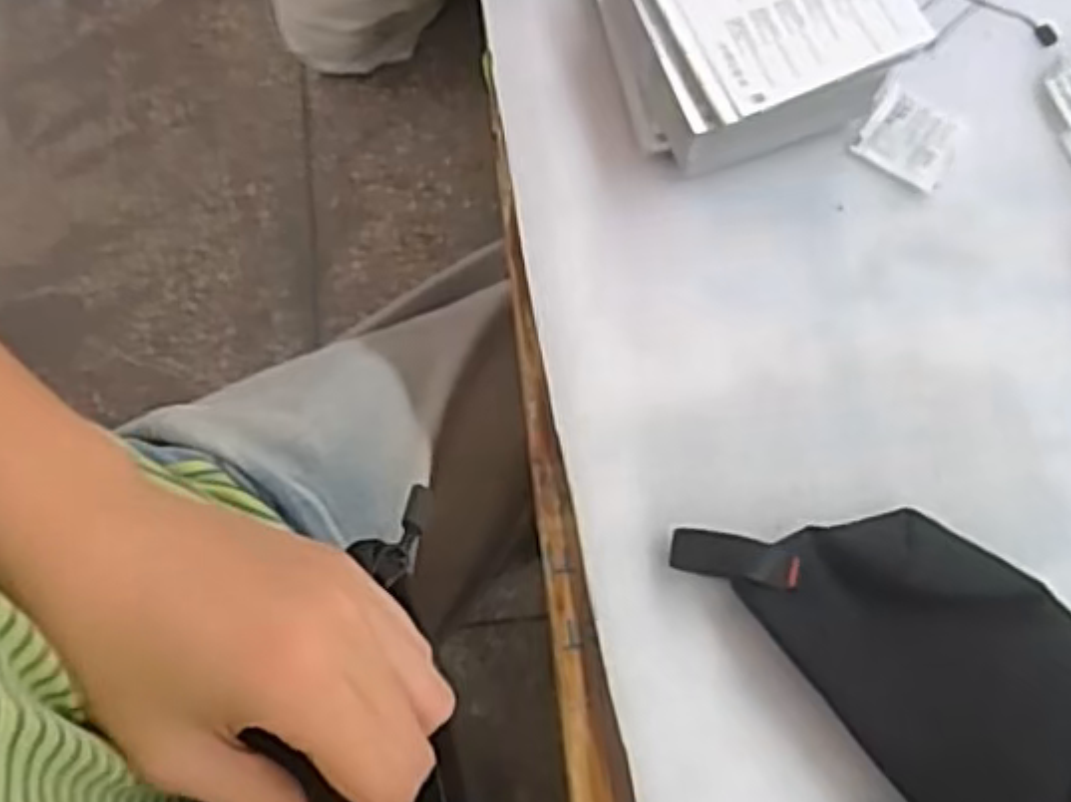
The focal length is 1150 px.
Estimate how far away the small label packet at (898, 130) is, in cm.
52.0
